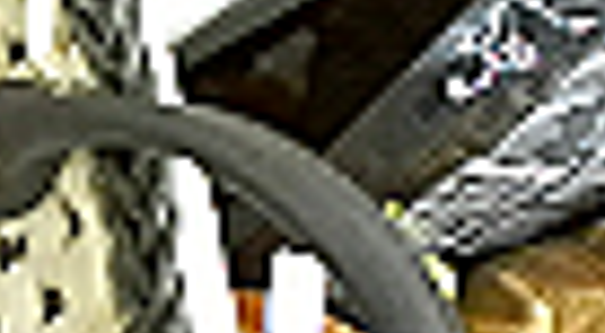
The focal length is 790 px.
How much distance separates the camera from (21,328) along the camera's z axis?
0.16 metres

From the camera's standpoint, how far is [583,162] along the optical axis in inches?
13.42

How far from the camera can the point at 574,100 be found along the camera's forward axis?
0.30m

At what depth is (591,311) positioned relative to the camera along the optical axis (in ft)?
1.18
